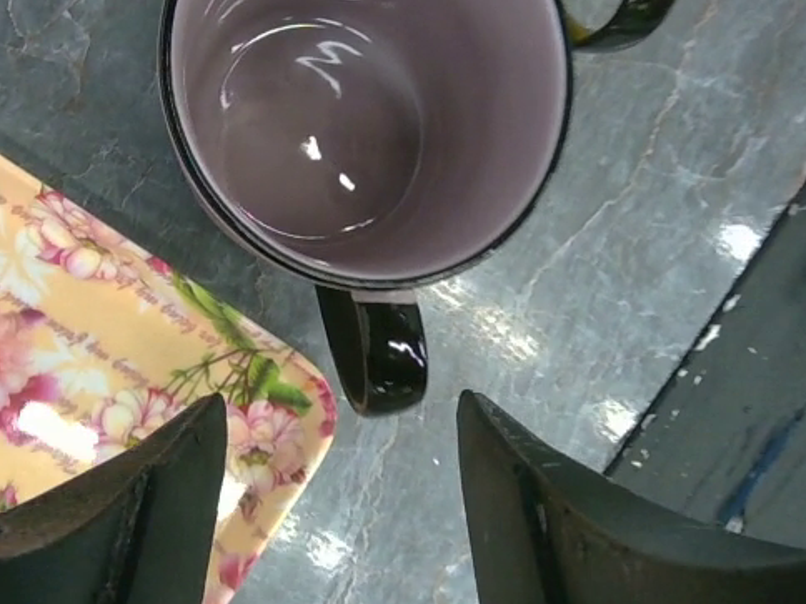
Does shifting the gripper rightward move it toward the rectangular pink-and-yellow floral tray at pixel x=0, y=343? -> Nope.
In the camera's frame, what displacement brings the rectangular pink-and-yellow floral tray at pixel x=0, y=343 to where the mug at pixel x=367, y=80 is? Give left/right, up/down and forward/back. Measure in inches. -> Right 4.4 inches, then up 3.5 inches, then forward 0.8 inches.
